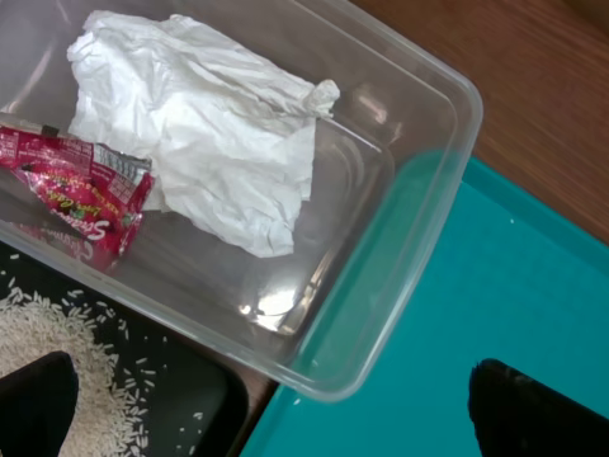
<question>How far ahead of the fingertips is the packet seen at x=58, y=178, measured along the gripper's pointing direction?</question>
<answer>~17.6 cm.</answer>
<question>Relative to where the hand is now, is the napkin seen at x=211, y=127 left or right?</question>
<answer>Left.</answer>
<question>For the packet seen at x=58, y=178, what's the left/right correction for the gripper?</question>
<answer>13.6 cm left.</answer>
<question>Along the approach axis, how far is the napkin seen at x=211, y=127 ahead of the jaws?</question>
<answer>~20.5 cm.</answer>
